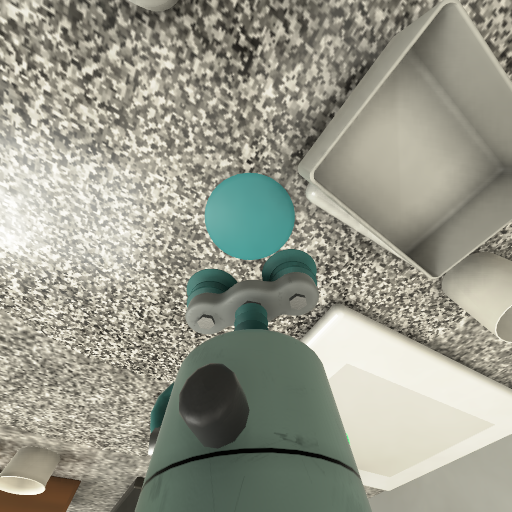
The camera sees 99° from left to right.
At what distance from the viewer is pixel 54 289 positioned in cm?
31.6

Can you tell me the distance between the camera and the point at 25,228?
272 millimetres

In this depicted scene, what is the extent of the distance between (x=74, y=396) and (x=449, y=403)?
748mm

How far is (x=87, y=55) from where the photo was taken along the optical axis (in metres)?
0.198

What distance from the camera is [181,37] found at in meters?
0.194

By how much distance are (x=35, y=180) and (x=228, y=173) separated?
21.9 centimetres

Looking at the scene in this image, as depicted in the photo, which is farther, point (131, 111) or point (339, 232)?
point (339, 232)

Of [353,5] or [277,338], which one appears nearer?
[277,338]

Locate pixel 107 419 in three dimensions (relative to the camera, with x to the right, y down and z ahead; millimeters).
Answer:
(-327, 360, 478)

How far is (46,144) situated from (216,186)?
18.1cm

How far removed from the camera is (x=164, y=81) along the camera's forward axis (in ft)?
0.682

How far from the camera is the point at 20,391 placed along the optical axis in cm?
42.4

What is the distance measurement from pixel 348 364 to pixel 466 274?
21.6 cm

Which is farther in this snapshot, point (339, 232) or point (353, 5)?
point (339, 232)

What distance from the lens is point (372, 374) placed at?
38.1cm

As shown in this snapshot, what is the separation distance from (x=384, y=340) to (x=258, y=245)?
25.4cm

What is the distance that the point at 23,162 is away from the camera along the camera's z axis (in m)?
0.237

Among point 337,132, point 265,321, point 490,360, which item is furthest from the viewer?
point 490,360

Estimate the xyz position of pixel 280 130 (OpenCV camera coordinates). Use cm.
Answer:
(2.6, -13.3, 22.9)

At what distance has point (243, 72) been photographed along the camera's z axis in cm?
20.6

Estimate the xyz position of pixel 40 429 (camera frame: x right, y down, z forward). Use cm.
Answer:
(-48.7, 39.2, 49.0)

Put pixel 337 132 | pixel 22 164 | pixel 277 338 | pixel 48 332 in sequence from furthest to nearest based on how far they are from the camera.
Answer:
1. pixel 48 332
2. pixel 22 164
3. pixel 337 132
4. pixel 277 338

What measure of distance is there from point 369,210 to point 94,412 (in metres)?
0.649
